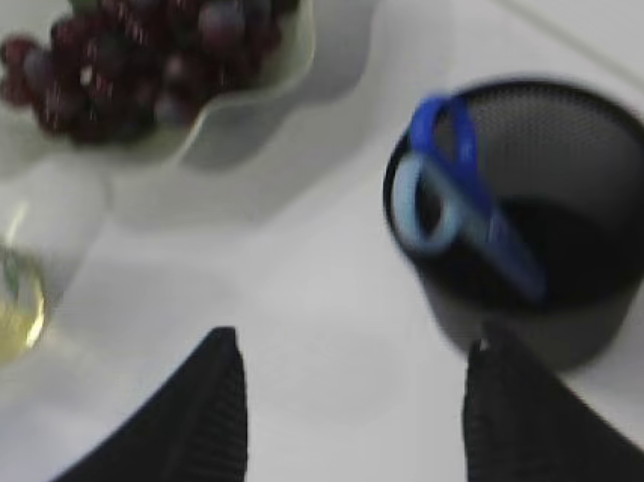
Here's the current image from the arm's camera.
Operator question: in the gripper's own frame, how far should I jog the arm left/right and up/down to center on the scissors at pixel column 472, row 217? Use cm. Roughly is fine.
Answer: Shift 4 cm right and 4 cm down.
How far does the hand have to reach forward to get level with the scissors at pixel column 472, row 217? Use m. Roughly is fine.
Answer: 0.12 m in the pointing direction.
